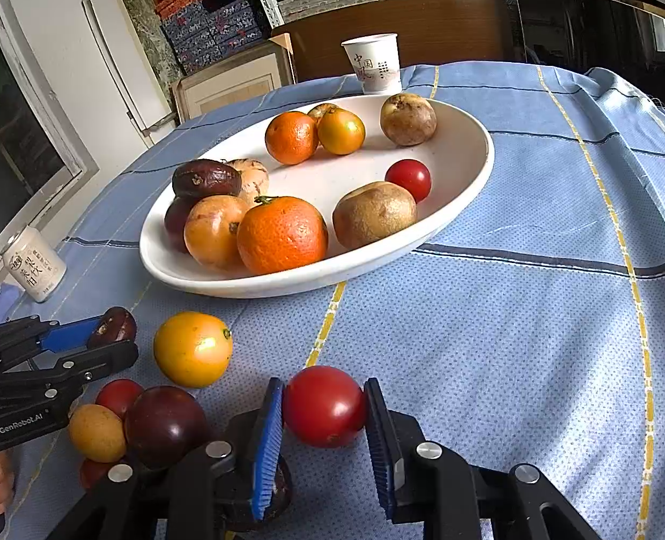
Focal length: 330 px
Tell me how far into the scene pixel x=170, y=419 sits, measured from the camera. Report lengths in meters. 0.111 m
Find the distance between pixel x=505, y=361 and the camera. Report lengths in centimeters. 12.0 cm
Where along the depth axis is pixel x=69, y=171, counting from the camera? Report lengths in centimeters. 105.6 cm
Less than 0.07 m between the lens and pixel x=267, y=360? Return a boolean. false
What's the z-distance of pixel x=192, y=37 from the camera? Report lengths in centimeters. 122.3 cm
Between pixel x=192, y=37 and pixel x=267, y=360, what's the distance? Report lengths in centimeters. 173.9 cm
